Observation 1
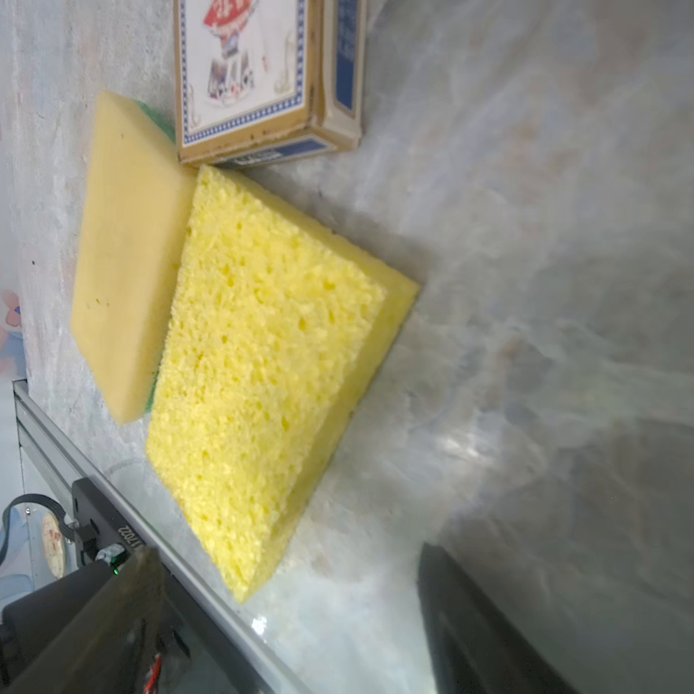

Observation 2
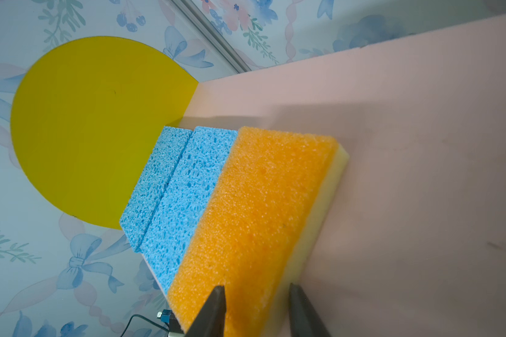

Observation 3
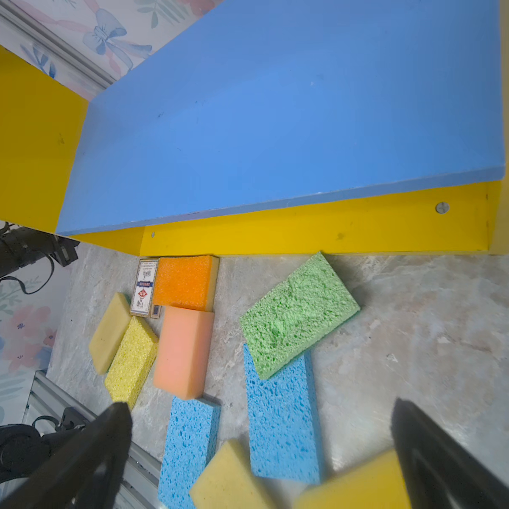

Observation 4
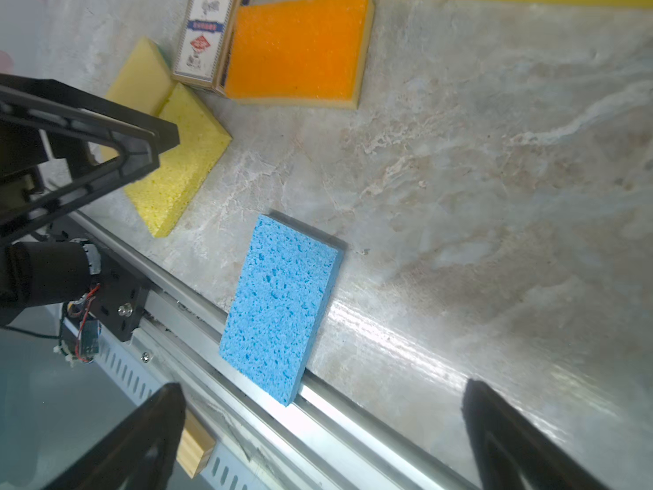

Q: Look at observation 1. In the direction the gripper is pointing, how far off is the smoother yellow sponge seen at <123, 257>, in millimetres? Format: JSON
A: {"estimate_mm": 94}
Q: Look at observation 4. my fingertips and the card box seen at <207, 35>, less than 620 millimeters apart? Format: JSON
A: {"estimate": true}
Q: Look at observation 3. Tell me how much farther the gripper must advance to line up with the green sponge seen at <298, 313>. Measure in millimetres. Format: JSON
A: {"estimate_mm": 165}
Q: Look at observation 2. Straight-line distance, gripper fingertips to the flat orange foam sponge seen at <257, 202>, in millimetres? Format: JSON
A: {"estimate_mm": 41}
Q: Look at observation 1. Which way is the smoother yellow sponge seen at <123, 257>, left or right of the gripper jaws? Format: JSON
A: {"estimate": "left"}
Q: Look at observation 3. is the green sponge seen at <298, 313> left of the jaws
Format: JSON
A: {"estimate": false}
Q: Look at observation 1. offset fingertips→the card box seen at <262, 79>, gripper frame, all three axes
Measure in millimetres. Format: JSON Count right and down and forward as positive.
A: {"right_mm": -5, "down_mm": -100, "forward_mm": 52}
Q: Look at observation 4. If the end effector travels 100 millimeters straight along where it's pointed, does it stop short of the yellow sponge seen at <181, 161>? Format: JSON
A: {"estimate": true}
